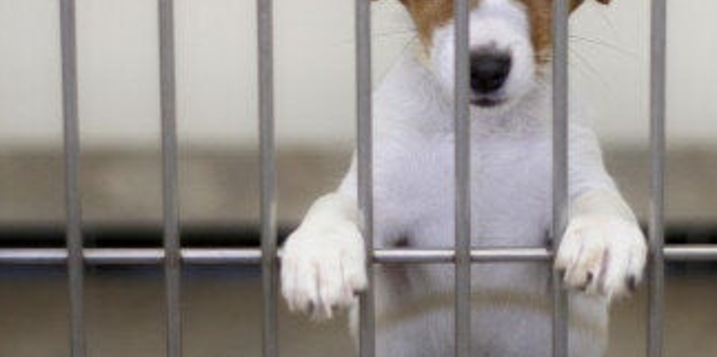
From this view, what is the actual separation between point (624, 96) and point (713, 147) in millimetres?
264

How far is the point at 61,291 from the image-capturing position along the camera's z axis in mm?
3243

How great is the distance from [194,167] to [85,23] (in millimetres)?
340

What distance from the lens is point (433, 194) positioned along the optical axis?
1700 mm

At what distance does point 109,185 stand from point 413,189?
6.05ft

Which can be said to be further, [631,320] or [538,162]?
[631,320]

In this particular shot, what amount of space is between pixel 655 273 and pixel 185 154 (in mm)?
2394

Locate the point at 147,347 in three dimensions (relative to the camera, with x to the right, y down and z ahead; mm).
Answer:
(-327, 262, 2904)

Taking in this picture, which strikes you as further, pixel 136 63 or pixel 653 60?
pixel 136 63

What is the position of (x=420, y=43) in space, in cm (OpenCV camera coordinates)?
(6, -12, 166)

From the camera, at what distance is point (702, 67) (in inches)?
138

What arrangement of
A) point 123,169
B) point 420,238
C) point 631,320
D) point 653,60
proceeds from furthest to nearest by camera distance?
1. point 123,169
2. point 631,320
3. point 420,238
4. point 653,60

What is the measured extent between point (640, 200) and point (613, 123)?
0.16 meters

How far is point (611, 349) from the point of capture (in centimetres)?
284

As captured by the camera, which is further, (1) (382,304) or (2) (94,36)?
(2) (94,36)

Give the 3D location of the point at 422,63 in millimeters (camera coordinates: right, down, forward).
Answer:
(59, -106, 1695)

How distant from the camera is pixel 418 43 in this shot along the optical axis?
1.68m

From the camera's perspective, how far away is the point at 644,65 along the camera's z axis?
3.40 meters

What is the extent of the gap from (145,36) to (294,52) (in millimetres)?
280

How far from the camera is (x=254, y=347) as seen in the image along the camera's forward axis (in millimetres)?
2930

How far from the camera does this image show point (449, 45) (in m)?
1.57

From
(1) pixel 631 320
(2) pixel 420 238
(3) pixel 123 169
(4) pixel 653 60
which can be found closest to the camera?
(4) pixel 653 60

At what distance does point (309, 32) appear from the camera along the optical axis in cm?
347
